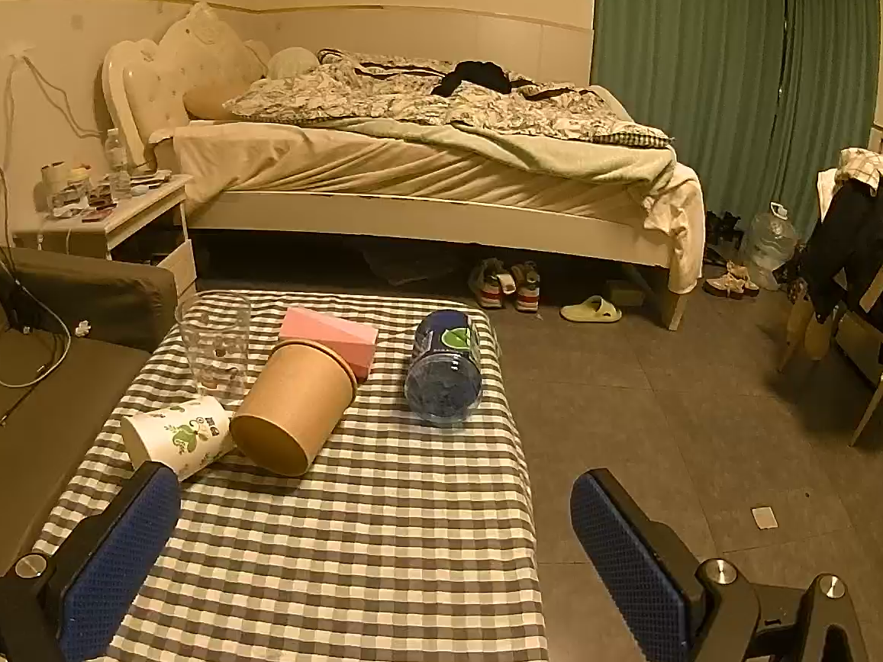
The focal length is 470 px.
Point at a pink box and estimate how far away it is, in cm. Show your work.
Location: (349, 338)
Edge pixels: (282, 325), (372, 355)
Apparent size = √((372 − 282)² + (355 − 325)²) = 95 px
True size ≈ 9.6 cm
Distance = focal length × true size / apparent size = 470 × 9.6 / 95 = 47.5 cm
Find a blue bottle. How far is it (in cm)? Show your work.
Location: (443, 386)
Edge pixels: (409, 363), (480, 371)
Apparent size = √((480 − 409)² + (371 − 363)²) = 71 px
True size ≈ 6.5 cm
Distance = focal length × true size / apparent size = 470 × 6.5 / 71 = 43.0 cm
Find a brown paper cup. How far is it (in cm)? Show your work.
Location: (303, 390)
Edge pixels: (258, 465), (328, 348)
Apparent size = √((328 − 258)² + (465 − 348)²) = 136 px
True size ≈ 11.6 cm
Distance = focal length × true size / apparent size = 470 × 11.6 / 136 = 40.1 cm
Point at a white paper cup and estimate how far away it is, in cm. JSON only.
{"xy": [185, 438], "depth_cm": 33.9}
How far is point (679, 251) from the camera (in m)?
1.366
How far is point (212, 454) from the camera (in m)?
0.362
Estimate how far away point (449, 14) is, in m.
2.307
